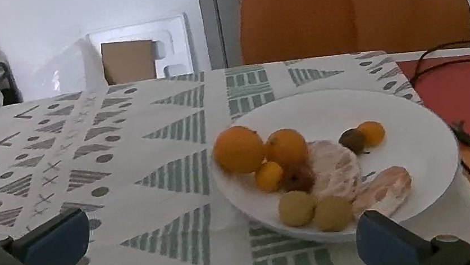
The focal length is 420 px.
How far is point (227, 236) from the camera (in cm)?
31.8
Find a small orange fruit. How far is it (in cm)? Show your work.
Pixel: (237, 152)
Endpoints: (213, 149), (264, 149)
Size in the image = 264 - 213 = 51 px
True size ~ 4.2 cm
Distance = focal length * true size / size in the image = 420 * 4.2 / 51 = 34.6 cm
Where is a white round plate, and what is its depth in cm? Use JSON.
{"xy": [419, 142], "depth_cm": 33.8}
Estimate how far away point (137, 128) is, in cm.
49.6
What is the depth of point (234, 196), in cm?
31.1
